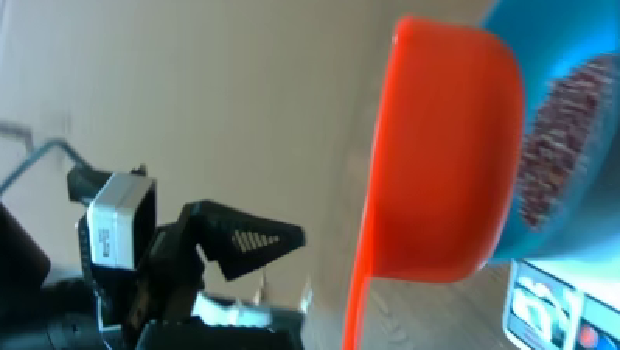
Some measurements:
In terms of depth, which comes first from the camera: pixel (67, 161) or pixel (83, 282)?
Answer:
Pixel (83, 282)
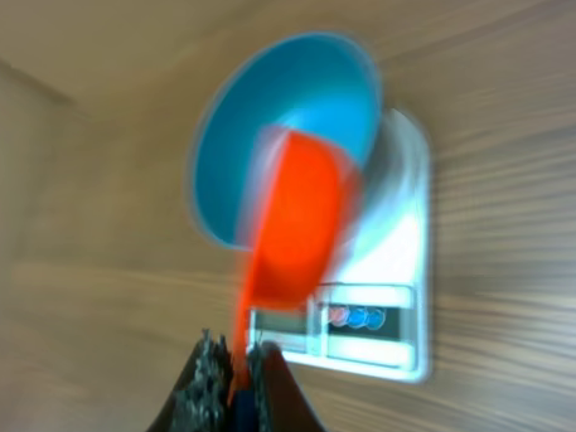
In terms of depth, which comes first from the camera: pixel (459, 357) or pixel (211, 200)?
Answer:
Pixel (459, 357)
